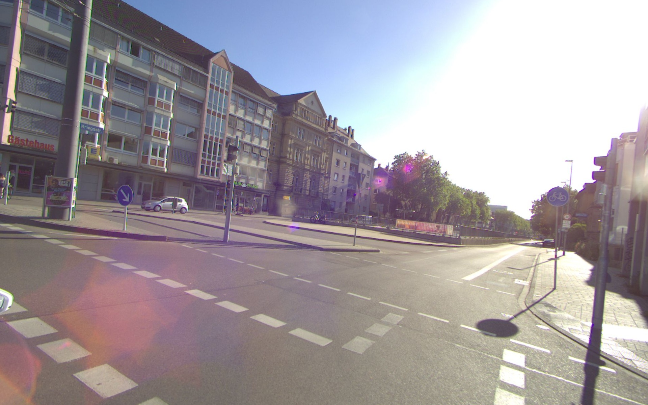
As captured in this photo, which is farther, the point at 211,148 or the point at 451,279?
the point at 211,148

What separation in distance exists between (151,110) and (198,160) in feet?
23.9

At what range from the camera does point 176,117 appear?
37934 mm

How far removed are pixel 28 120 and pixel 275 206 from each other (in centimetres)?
3264

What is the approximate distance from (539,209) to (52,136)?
85429mm

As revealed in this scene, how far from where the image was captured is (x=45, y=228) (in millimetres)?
9406

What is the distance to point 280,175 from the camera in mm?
54801

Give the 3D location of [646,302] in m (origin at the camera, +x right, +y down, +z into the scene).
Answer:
(9.12, 2.48, 9.47)

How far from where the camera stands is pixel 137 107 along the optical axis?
1354 inches

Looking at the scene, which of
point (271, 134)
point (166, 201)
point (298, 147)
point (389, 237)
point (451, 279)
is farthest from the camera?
point (298, 147)

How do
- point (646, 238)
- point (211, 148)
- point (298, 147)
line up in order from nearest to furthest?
point (646, 238), point (211, 148), point (298, 147)

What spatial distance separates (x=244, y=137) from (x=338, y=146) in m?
27.6

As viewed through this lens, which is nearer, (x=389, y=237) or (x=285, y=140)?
(x=389, y=237)

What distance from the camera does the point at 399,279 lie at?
353 inches

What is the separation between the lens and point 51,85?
92.8 feet

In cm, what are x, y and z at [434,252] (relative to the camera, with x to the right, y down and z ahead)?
(620, 225, 1893)

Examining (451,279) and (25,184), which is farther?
(25,184)

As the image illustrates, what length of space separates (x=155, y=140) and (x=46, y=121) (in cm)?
920

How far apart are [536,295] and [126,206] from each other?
1204 cm

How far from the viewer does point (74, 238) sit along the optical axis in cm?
852

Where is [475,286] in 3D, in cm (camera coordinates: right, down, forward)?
(433, 207, 963)

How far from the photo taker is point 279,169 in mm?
55063

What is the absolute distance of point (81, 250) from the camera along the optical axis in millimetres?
7278
